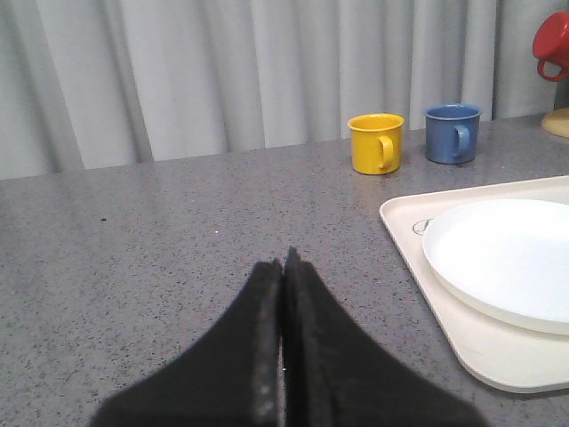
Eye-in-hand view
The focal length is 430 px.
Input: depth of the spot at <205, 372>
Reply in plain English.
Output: The image puts the spot at <205, 372> at a depth of 2.6 inches.
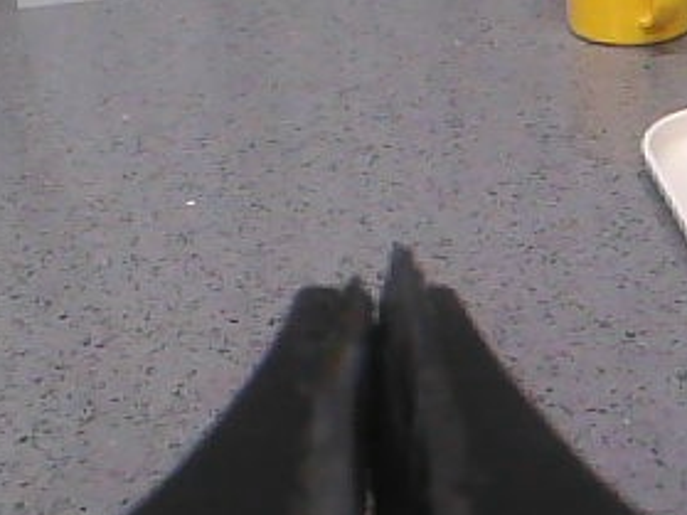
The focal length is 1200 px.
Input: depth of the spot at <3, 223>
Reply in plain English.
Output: The image puts the spot at <3, 223> at a depth of 20.2 inches.
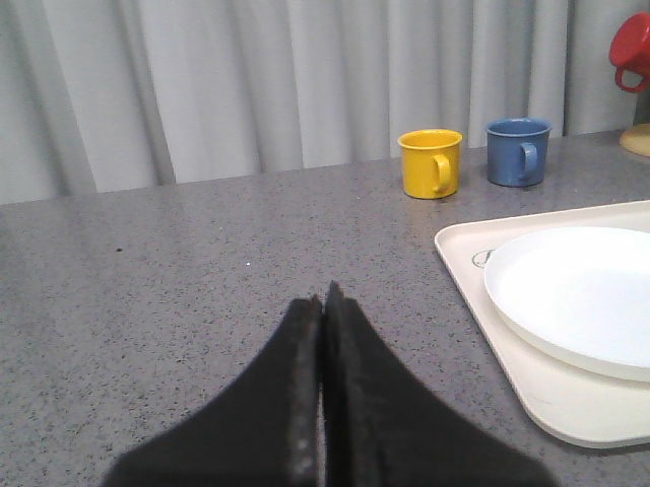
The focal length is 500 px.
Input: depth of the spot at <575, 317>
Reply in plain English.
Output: The image puts the spot at <575, 317> at a depth of 14.6 inches.
